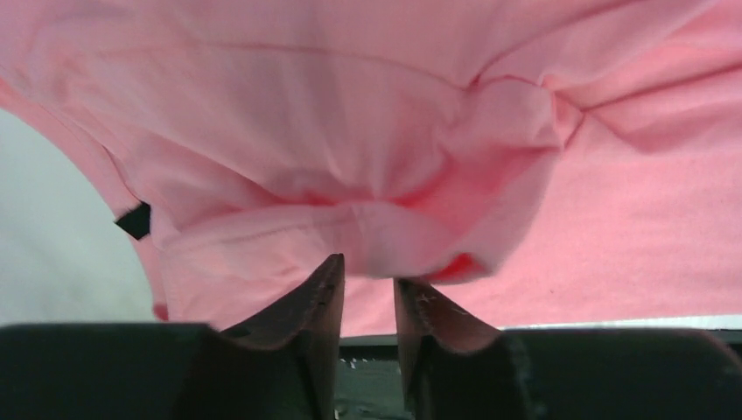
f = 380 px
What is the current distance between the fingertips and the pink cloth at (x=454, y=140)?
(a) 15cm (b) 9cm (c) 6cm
c
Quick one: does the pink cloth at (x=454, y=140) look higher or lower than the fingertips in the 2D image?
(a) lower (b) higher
b
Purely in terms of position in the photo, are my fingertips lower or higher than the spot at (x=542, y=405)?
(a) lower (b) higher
b
